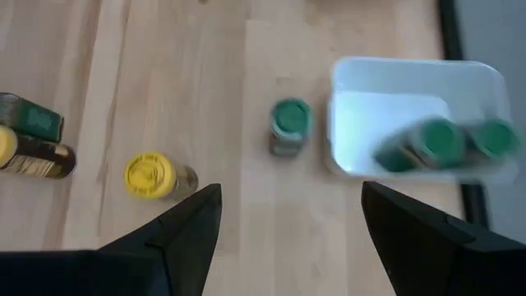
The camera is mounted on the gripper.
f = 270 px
- Which way would a fan aimed from the green-lidded jar at column 291, row 126 at the green lid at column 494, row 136 push the air, right or left as seen by the camera?
- Right.
- Suppose a robot labels objects in order along a horizontal pass, and the yellow-lidded jar at column 158, row 178 gets an earlier label than the green-lidded jar at column 291, row 126. Did it start at the left or right?
- Left.
- Using pixel coordinates with the origin at the top-left corner, does the green lid have a smaller x value than the yellow-lidded jar at column 158, row 178?
- No.
